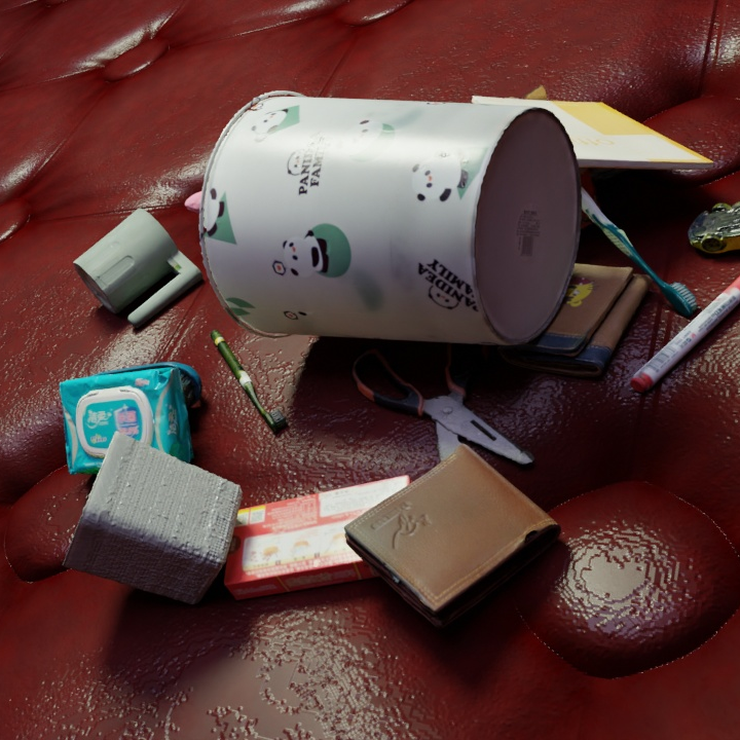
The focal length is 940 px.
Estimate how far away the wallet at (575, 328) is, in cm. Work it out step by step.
Edge pixels: (630, 267), (537, 370)
Physical span ~ 11.7 cm
Apparent span = sqrt((630 - 537)**2 + (370 - 267)**2) = 139 px
Distance from the camera = focal length * physical span / apparent span = 940 * 11.7 / 139 = 79.1 cm
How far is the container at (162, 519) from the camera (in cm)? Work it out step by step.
Edge pixels: (87, 497), (228, 552)
Physical span ~ 12.0 cm
Apparent span = sqrt((228 - 87)**2 + (552 - 497)**2) = 151 px
Distance from the camera = focal length * physical span / apparent span = 940 * 12.0 / 151 = 74.7 cm
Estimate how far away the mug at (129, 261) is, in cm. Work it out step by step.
Edge pixels: (99, 301), (173, 240)
Physical span ~ 11.4 cm
Apparent span = sqrt((173 - 99)**2 + (301 - 240)**2) = 96 px
Distance from the camera = focal length * physical span / apparent span = 940 * 11.4 / 96 = 111.6 cm
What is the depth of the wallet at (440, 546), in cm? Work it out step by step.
Edge pixels: (390, 586), (514, 485)
Physical span ~ 11.3 cm
Apparent span = sqrt((514 - 390)**2 + (586 - 485)**2) = 160 px
Distance from the camera = focal length * physical span / apparent span = 940 * 11.3 / 160 = 66.4 cm
